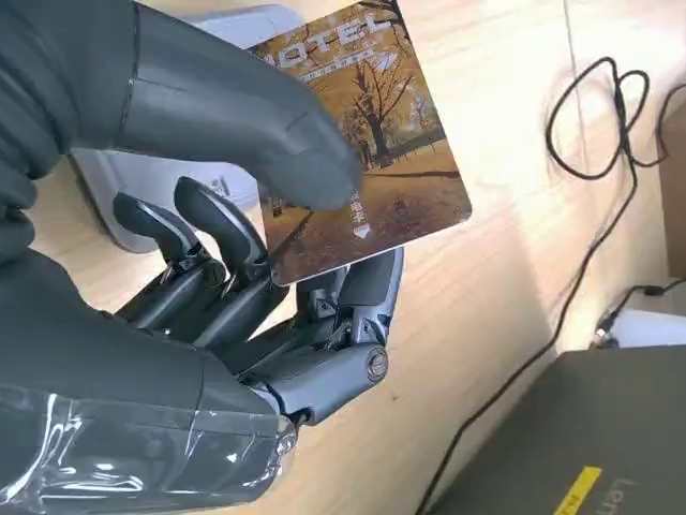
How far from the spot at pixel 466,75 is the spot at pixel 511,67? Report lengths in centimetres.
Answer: 6.4cm.
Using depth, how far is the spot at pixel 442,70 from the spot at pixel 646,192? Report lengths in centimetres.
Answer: 40.8cm.
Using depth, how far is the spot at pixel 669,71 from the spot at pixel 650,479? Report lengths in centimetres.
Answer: 56.5cm.
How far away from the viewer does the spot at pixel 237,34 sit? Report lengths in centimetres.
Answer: 23.3cm.
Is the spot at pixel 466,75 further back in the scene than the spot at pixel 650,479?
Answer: Yes.
